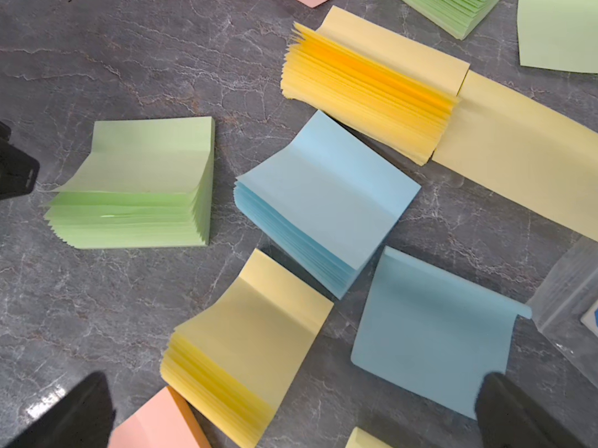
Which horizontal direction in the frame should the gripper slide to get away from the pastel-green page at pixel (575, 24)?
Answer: Left
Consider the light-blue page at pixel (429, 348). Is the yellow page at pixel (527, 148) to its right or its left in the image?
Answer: Right
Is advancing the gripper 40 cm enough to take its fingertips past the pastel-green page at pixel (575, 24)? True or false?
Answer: True
